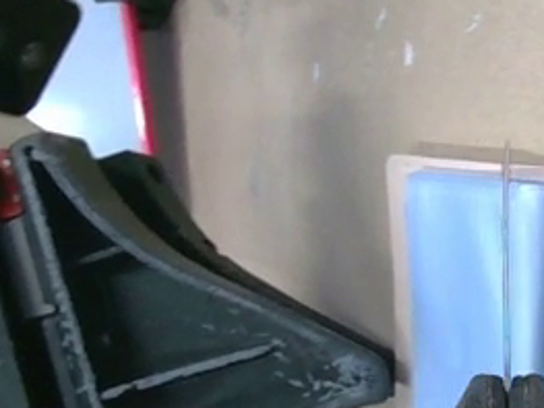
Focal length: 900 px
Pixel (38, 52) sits 316 millimetres from the camera.
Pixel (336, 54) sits 316 millimetres from the camera.
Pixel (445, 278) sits 237 millimetres from the camera.
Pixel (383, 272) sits 287 millimetres from the camera.
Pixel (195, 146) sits 494 millimetres from the camera.
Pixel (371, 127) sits 292 millimetres from the camera.
